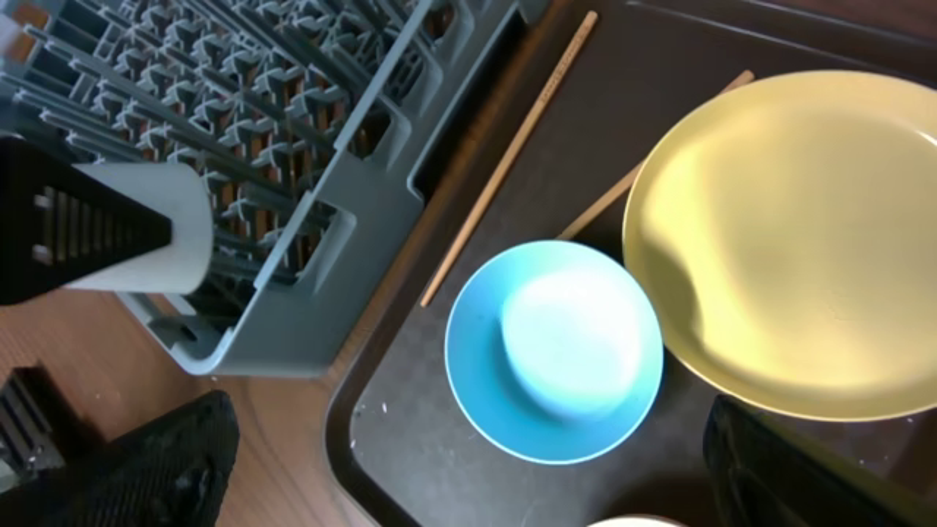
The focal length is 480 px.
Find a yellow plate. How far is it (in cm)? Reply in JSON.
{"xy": [779, 232], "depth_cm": 26.6}
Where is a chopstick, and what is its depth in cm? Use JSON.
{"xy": [499, 174], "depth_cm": 33.4}
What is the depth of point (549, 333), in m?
0.301
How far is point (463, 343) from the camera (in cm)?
28.9
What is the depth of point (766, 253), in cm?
26.6
